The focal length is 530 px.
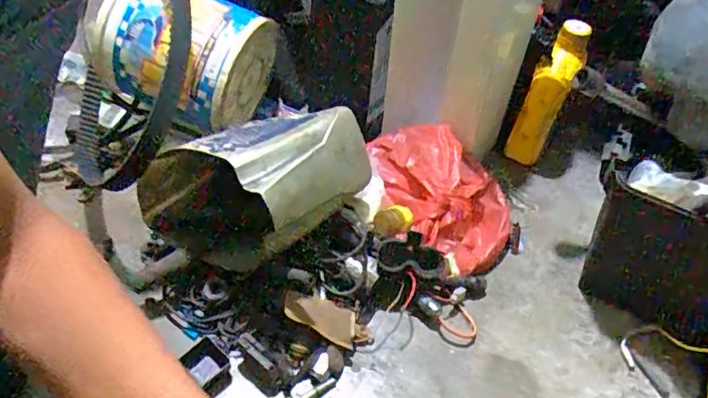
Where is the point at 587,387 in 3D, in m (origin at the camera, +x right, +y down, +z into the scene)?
(0.270, 0.218, 0.614)

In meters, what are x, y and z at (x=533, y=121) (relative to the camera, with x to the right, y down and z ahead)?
(0.297, -0.129, 0.875)

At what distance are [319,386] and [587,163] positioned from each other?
547 millimetres

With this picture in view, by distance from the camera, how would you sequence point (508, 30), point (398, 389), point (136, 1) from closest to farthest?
point (398, 389) < point (136, 1) < point (508, 30)

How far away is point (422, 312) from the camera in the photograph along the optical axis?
2.147 ft

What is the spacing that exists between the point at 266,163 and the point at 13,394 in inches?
13.93

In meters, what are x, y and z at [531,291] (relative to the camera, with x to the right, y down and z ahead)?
(0.236, 0.123, 0.704)

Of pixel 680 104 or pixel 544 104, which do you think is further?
pixel 544 104

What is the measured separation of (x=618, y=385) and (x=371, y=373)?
0.950 feet

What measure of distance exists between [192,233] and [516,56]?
54.5 cm

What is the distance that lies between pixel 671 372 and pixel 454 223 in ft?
1.010

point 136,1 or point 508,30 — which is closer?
point 136,1

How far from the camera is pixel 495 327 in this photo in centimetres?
65.9

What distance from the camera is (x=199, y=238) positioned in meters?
0.622

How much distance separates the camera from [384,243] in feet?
2.184

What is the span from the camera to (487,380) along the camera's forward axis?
24.34 inches

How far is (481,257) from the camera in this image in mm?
705

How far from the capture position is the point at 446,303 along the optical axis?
0.670 meters

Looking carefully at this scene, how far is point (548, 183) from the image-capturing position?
863mm

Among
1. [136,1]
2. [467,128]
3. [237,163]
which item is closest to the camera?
[237,163]

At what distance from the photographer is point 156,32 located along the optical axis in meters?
0.667

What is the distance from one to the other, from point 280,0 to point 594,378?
2.174 feet

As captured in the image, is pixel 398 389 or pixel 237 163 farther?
pixel 398 389
